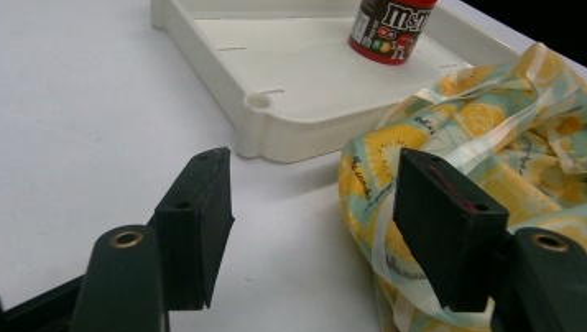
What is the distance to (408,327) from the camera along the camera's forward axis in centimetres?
14.2

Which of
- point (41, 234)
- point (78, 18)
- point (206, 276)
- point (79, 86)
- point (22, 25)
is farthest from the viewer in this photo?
point (78, 18)

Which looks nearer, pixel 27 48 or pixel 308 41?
pixel 27 48

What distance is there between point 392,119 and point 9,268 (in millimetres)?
210

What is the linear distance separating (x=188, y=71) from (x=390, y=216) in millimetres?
190

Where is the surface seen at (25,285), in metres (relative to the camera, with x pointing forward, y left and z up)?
(0.134, 0.104, -0.046)

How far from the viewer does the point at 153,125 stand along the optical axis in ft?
0.696

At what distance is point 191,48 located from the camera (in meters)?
0.247

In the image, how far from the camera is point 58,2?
0.283 metres

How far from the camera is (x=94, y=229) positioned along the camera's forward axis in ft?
0.517

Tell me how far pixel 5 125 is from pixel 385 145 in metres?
0.203

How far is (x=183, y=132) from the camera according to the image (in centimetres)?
21.5

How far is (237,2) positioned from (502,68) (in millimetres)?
239

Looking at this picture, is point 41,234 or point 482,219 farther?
point 41,234

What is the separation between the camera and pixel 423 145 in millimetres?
194

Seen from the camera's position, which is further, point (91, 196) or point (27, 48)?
point (27, 48)

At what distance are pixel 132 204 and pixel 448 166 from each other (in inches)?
5.62

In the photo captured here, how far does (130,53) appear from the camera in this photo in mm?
258

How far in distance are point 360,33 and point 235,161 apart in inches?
8.19

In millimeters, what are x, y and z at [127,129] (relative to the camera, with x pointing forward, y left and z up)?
(205, 98, 22)

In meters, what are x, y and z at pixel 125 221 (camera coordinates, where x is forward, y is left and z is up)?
(0.165, 0.079, -0.026)

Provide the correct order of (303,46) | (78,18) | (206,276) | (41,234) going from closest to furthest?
(206,276) → (41,234) → (78,18) → (303,46)

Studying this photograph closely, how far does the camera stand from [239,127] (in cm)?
20.0
